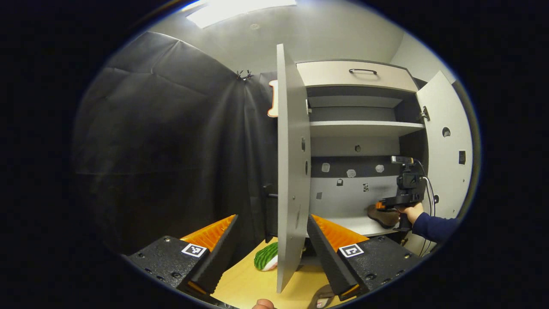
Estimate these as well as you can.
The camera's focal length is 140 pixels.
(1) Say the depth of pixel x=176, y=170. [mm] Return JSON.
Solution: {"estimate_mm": 436}
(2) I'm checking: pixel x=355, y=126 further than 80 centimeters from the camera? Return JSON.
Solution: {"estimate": false}
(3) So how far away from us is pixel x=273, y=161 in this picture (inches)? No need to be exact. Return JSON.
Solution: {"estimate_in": 33}
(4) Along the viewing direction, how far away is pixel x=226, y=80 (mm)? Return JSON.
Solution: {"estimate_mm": 701}
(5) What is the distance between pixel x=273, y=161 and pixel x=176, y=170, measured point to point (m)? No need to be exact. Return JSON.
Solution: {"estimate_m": 0.55}
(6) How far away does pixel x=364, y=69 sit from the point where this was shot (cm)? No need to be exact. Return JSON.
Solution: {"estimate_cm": 33}
